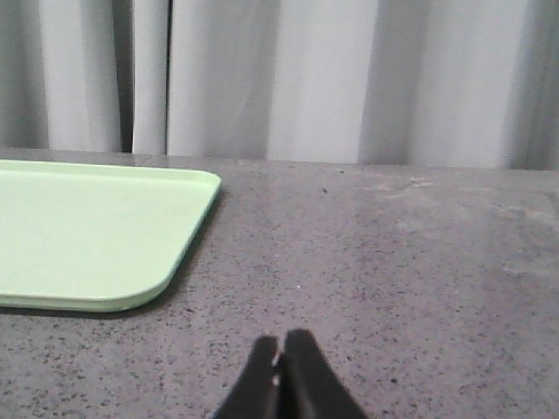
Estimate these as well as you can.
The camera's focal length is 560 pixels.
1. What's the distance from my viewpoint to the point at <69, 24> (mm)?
629
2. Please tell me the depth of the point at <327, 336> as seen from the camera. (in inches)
12.2
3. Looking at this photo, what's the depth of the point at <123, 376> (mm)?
271
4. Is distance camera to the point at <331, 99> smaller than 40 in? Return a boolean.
True
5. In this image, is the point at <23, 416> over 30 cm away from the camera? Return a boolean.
False
